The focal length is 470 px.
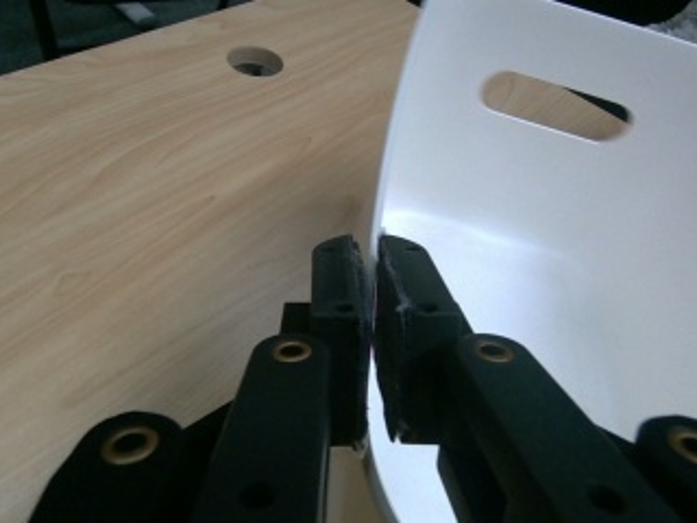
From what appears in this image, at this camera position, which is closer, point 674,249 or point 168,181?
point 674,249

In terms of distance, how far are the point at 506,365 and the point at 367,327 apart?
1.03 inches

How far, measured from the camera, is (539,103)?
472 mm

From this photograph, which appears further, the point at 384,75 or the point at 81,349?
the point at 384,75

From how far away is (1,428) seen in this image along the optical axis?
197mm

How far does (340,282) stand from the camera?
0.092 m

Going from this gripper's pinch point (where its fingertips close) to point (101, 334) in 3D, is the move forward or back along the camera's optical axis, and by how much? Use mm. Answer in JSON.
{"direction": "forward", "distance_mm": 119}

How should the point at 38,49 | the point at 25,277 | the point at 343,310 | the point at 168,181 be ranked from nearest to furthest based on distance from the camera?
the point at 343,310
the point at 25,277
the point at 168,181
the point at 38,49

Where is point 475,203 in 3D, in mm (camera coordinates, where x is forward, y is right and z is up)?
(295, 78, 35)

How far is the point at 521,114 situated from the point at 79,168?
379 mm

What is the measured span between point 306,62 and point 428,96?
0.220 m

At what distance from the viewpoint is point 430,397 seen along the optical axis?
0.082m

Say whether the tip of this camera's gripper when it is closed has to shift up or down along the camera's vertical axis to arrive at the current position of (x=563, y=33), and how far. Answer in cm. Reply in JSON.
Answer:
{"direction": "up", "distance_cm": 11.7}

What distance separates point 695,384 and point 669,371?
12 mm

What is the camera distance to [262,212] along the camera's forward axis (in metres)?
0.309

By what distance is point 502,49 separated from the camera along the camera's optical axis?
0.241 meters

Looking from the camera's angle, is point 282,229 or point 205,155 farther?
point 205,155

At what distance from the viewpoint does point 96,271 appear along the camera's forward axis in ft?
0.834

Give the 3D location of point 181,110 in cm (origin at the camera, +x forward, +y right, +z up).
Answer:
(35.5, -12.8, 11.6)

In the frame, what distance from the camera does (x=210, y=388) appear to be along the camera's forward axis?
0.752 feet

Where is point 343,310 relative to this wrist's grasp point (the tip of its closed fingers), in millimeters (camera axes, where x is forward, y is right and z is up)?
(-29, -4, -1)

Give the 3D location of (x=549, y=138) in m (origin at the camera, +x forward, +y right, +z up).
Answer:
(0.270, 0.112, 0.069)

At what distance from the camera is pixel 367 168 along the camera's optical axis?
360 millimetres

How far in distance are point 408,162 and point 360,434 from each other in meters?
0.217

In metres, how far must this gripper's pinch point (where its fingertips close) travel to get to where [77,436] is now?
0.167

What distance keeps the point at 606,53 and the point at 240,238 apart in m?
0.218

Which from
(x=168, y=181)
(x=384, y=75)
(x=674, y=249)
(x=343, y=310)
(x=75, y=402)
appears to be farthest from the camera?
(x=384, y=75)
